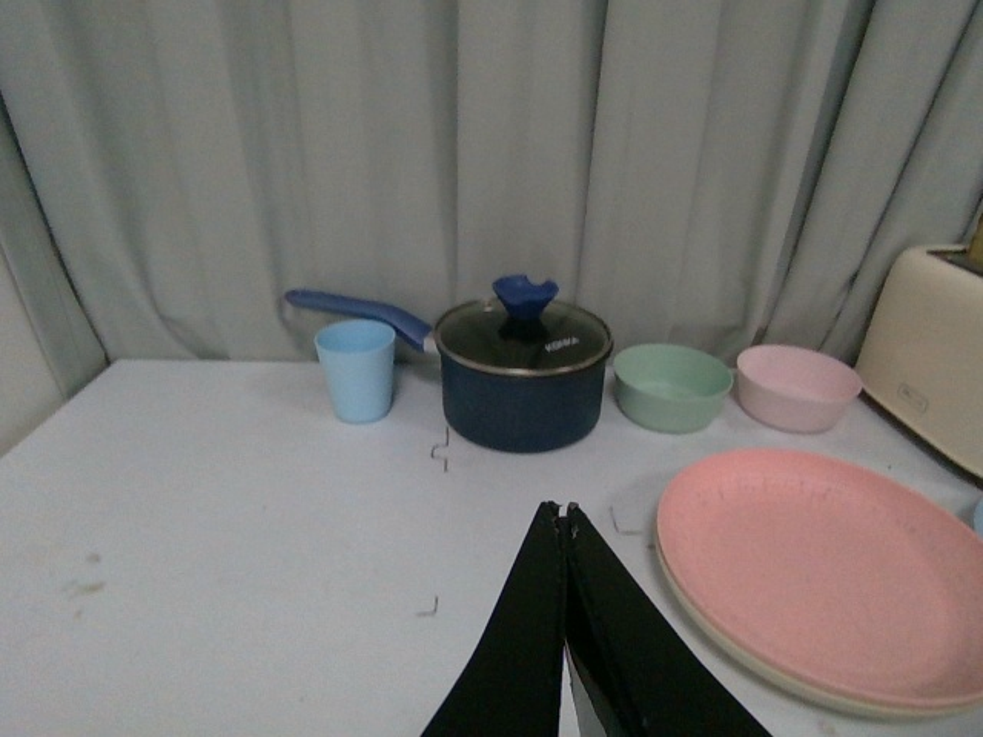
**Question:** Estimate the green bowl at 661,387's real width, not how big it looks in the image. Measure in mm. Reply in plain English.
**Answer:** That'd be about 116 millimeters.

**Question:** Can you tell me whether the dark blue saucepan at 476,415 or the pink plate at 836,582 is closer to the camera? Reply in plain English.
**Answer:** The pink plate is closer to the camera.

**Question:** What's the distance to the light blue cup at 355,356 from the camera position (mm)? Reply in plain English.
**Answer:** 568 millimeters from the camera.

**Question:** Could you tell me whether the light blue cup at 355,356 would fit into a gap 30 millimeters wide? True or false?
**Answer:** false

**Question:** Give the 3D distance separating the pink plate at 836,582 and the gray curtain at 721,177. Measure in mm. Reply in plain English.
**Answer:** Roughly 377 millimeters.

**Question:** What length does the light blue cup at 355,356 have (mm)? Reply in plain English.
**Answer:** It comes to about 105 millimeters.

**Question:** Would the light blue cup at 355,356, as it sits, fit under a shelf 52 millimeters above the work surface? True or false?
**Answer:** false

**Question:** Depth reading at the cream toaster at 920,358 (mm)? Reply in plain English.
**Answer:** Maybe 589 millimeters.

